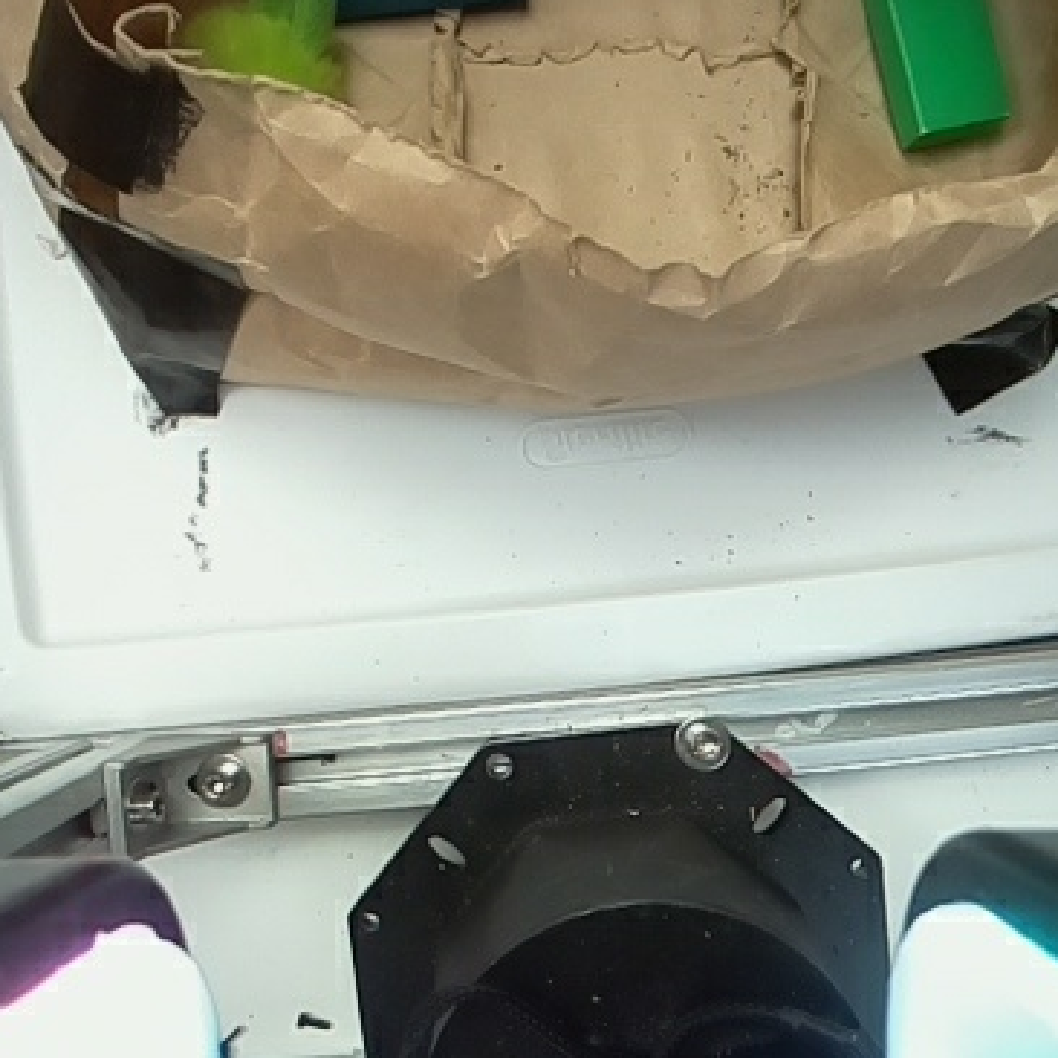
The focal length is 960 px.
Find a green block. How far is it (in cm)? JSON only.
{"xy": [935, 33], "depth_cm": 26.8}
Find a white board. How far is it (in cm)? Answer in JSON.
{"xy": [596, 536], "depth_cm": 29.1}
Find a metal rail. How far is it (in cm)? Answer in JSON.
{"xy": [799, 738], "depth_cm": 28.8}
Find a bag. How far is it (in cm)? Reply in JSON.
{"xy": [596, 290], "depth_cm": 16.5}
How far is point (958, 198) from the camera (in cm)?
16.9
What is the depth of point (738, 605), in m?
0.291
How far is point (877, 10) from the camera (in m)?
0.274
